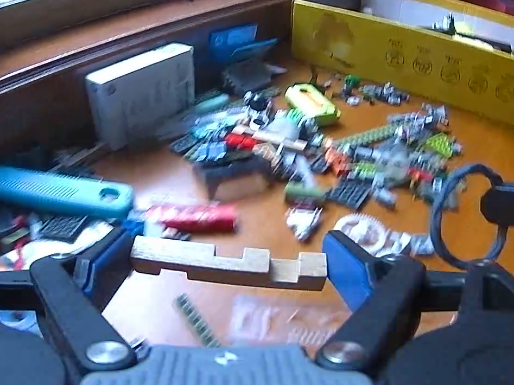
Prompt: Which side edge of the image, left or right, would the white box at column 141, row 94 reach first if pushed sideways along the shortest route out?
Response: left

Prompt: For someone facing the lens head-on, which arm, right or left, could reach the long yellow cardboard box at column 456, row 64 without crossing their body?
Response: left

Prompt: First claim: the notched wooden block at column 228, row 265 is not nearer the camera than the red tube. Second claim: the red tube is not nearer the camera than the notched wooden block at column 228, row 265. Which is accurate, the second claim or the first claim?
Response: the second claim

